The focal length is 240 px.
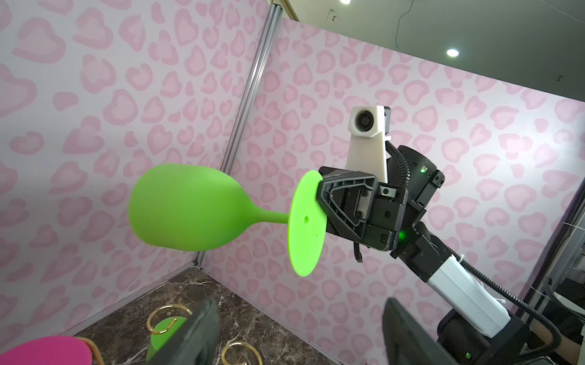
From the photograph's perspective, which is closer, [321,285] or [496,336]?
[496,336]

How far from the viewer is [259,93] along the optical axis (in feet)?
2.844

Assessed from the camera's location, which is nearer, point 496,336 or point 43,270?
point 496,336

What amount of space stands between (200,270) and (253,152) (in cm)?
47.1

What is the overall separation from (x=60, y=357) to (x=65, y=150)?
0.372 m

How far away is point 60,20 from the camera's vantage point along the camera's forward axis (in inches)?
14.91

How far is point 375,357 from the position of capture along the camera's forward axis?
0.808m

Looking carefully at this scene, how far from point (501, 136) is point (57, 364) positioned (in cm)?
95.6

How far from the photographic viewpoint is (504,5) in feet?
5.730

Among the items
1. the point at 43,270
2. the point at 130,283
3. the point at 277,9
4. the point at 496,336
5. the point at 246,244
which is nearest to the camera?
the point at 496,336

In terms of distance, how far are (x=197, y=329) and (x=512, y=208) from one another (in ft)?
2.863

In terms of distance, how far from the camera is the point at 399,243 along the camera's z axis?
321mm

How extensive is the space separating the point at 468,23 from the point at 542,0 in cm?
50.9

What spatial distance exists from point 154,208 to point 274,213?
0.336 feet

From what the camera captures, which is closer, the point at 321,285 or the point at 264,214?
the point at 264,214

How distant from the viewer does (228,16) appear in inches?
26.23

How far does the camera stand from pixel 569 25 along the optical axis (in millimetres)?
1684

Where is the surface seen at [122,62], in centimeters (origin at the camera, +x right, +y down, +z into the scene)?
(-34.4, -22.8, 48.0)

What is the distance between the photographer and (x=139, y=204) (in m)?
0.209

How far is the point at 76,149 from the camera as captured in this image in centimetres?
46.6

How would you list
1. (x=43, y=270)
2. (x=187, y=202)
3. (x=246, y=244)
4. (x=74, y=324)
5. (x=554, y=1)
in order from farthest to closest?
(x=554, y=1), (x=246, y=244), (x=74, y=324), (x=43, y=270), (x=187, y=202)

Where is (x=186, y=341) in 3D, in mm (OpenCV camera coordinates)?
(-32, 45, 73)

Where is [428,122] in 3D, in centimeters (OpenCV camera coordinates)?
(42.2, -17.3, 71.2)
